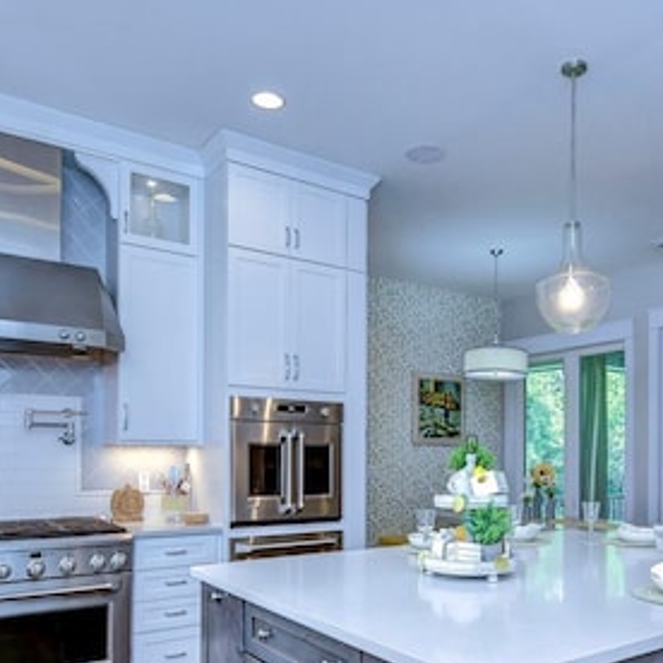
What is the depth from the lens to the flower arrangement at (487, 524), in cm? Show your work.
Edges: (462, 524), (512, 524)
Actual size across the line of sight ≈ 15.9 cm
Size in pixels = 512 - 462 = 50 px
Focal length ≈ 720 px
Distance = focal length × actual size / size in pixels = 720 × 15.9 / 50 = 229.0 cm
